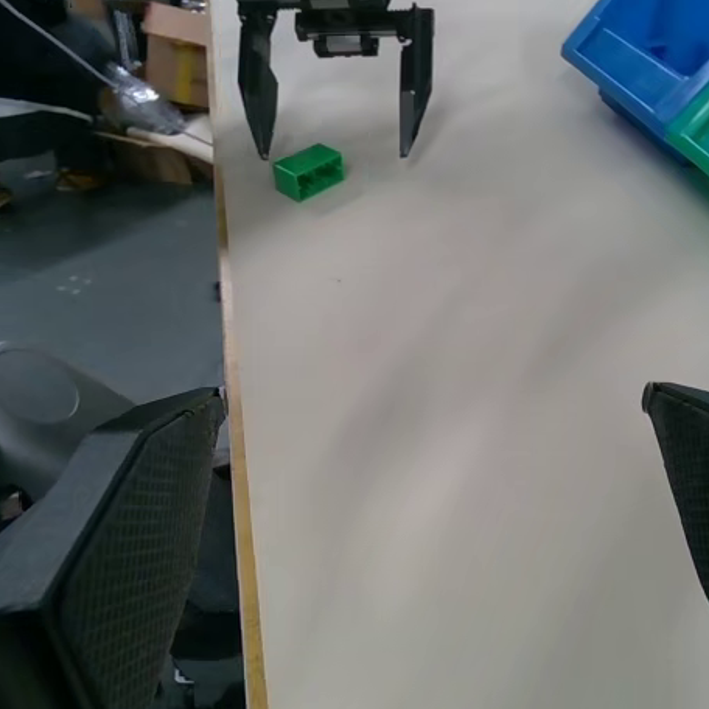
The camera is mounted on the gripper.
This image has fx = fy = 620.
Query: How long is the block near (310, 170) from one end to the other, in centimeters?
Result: About 4 cm.
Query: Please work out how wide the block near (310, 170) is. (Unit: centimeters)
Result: About 2 cm.
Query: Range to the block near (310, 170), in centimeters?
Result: About 30 cm.
